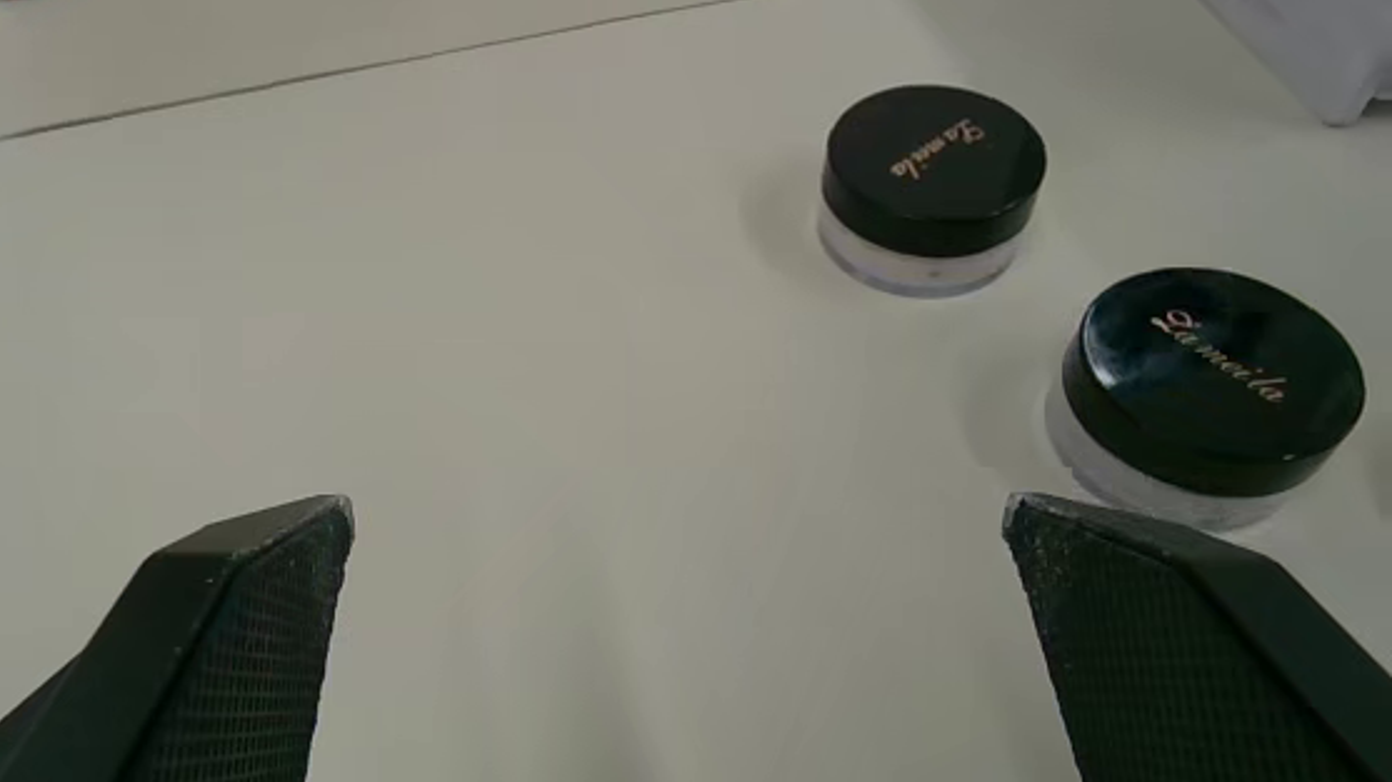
The camera's distance to the compacts at x=933, y=186 comes out to 22.9 cm.
The estimated width of the compacts at x=933, y=186 is 5.0 cm.
